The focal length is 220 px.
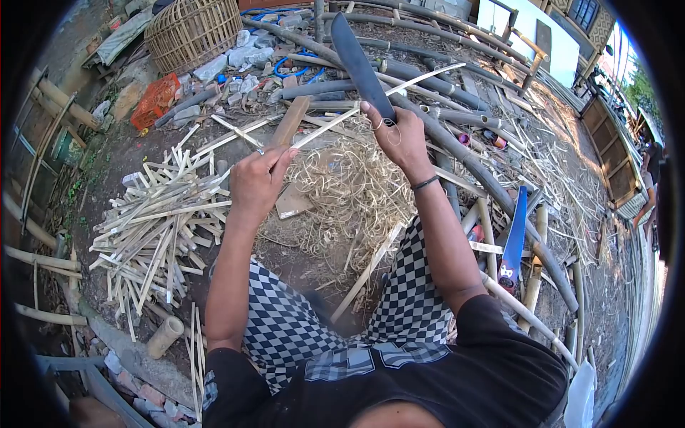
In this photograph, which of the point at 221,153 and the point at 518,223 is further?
the point at 221,153

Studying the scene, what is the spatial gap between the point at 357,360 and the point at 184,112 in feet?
4.670

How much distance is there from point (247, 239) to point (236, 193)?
7.0 centimetres

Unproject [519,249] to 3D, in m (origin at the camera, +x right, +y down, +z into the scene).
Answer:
(0.754, 0.162, 0.680)

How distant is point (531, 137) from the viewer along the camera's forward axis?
1001mm

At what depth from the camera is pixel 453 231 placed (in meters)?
0.328

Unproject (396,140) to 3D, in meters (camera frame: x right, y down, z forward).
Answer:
(0.086, -0.107, 0.313)

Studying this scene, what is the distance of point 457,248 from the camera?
32.5 centimetres

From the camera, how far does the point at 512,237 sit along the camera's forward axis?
0.691m

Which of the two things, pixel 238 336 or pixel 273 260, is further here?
pixel 273 260

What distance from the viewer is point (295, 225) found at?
2.525 feet

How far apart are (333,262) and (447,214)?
18.75 inches

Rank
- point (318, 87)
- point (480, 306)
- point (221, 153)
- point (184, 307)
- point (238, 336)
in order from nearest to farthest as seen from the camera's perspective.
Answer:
point (480, 306), point (238, 336), point (184, 307), point (221, 153), point (318, 87)

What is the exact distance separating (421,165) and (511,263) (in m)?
0.760

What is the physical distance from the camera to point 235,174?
0.292m

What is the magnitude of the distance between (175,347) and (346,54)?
1.077 meters

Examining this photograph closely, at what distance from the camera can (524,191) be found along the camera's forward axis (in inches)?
26.25

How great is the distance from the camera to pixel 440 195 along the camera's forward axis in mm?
326

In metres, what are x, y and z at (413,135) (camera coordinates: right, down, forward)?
(0.117, -0.119, 0.319)

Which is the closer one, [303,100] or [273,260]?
[273,260]

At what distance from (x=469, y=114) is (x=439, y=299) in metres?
0.945

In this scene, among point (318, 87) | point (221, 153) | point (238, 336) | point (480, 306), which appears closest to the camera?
point (480, 306)

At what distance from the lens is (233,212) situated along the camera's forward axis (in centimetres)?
30.4
